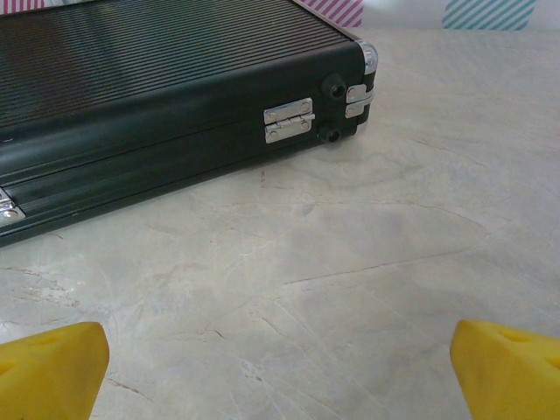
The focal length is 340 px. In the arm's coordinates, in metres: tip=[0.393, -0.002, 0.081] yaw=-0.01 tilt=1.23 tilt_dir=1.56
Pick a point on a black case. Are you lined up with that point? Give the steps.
Black case: at (135, 101)
Spot straight below the gripper: (280, 409)
Offset right in the picture ≈ -0.072 m
Offset up in the picture ≈ 0.124 m
Picture right, in the arm's axes = (cos(yaw), sin(yaw)) = (cos(-0.01), sin(-0.01)) = (1.000, -0.010)
Picture up, in the arm's axes = (-sin(yaw), cos(yaw)) = (0.010, 1.000)
Move = offset right × picture right + offset up × picture up = -0.072 × (1.000, -0.010) + 0.124 × (0.010, 1.000) = (-0.071, 0.125) m
Goal = tip + move = (0.393, -0.002) + (-0.071, 0.125) = (0.322, 0.123) m
Length of the move = √((-0.071)² + 0.125²) = 0.144 m
Lined up (within 0.02 m)? 0.144 ≥ 0.02, so no
